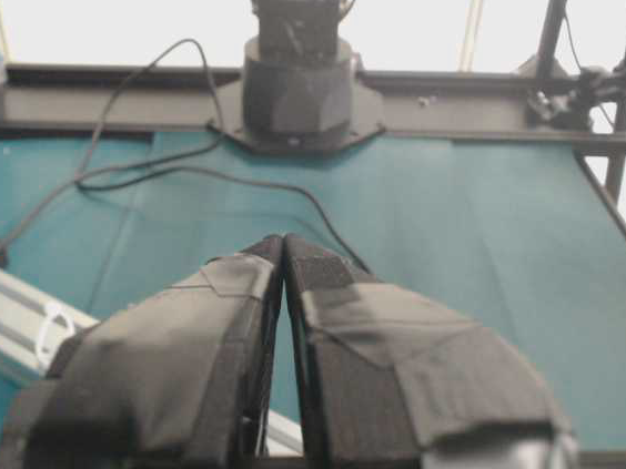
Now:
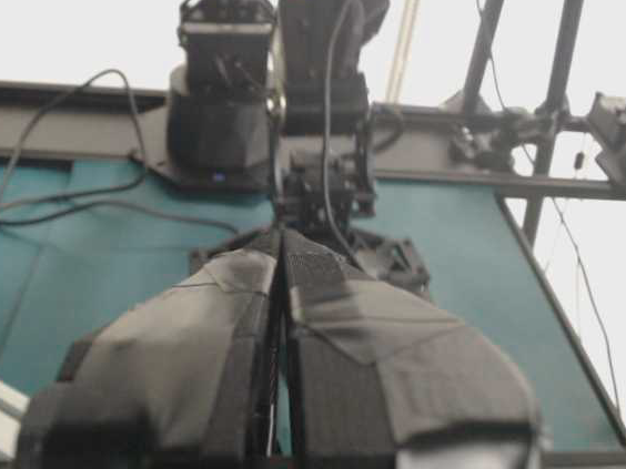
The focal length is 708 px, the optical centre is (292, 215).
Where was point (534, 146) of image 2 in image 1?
[613, 104]
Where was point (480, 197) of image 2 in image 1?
[558, 155]
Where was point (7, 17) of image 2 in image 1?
[84, 12]
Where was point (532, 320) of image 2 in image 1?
[617, 270]
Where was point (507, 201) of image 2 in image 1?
[587, 159]
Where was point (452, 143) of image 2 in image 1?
[528, 106]
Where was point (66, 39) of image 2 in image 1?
[140, 31]
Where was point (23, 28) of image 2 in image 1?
[100, 22]
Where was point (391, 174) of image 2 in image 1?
[466, 136]
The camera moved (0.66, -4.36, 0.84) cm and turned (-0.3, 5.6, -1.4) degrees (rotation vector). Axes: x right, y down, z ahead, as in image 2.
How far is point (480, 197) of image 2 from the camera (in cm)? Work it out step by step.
In image 1: (558, 155)
Lens distortion: small
Without the rotation = (558, 155) rotated by (0.3, -5.6, 1.4) degrees = (483, 159)
Parallax in y = 159 − 197 = -38 px
Pixels from centre = 159 − 215 = -56 px
Depth = (focal length × move down − pixels from centre × move ahead) / parallax = (708 × (-4.36) − (-56) × 0.84) / (-38) = (-3086.88 − (-47.04)) / (-38) = -3039.84 / (-38) = 80.0 cm
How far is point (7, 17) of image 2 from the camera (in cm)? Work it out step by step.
In image 1: (84, 12)
Lens distortion: small
Without the rotation = (84, 12) rotated by (0.3, -5.6, 1.4) degrees = (11, -5)
Parallax in y = -5 − 17 = -22 px
Pixels from centre = -5 − 215 = -220 px
Depth = (focal length × move down − pixels from centre × move ahead) / parallax = (708 × (-4.36) − (-220) × 0.84) / (-22) = (-3086.88 − (-184.8)) / (-22) = -2902.08 / (-22) = 131.9 cm
